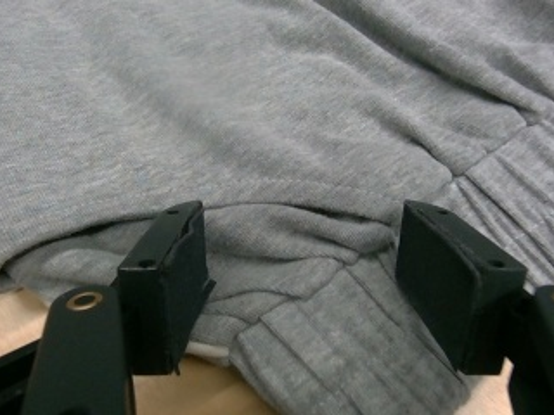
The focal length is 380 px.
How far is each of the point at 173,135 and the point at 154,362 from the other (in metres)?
0.068

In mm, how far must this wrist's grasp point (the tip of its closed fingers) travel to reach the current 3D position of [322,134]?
32

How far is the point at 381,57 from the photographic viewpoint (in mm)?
144

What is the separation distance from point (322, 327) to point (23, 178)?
0.086m

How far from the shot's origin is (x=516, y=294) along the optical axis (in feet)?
0.222

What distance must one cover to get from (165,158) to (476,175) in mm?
92

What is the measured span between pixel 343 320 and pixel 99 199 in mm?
69

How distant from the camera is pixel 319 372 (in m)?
0.083

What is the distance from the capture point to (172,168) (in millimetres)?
105

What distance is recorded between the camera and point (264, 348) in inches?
3.33

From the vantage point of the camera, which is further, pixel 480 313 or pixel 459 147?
pixel 459 147

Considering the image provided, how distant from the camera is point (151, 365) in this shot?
68 mm

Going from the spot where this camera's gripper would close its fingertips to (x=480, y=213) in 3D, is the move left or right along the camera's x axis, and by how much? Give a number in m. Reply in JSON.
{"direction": "right", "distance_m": 0.050}

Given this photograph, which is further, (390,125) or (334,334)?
(390,125)

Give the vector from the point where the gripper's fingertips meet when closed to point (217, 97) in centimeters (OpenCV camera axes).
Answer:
(-2.6, -4.4, 0.9)

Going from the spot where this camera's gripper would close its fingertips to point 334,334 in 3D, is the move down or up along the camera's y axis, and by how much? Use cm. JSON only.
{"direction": "down", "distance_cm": 2.2}

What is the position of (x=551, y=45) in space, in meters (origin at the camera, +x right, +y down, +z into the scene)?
(0.114, -0.067, 0.158)

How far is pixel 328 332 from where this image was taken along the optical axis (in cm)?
8.8

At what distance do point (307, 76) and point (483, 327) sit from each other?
9.8 cm

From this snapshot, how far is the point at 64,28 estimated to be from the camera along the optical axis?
0.137m

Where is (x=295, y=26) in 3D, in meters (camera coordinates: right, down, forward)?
(0.007, -0.070, 0.145)

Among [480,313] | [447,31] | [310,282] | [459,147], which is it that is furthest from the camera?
[447,31]

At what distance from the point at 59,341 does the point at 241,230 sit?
50 mm

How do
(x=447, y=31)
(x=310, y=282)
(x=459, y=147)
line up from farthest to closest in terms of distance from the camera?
(x=447, y=31), (x=459, y=147), (x=310, y=282)

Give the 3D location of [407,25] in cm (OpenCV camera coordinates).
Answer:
(5.0, -7.1, 14.6)

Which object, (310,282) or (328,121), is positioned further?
(328,121)

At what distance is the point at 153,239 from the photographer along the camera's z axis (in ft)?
0.246
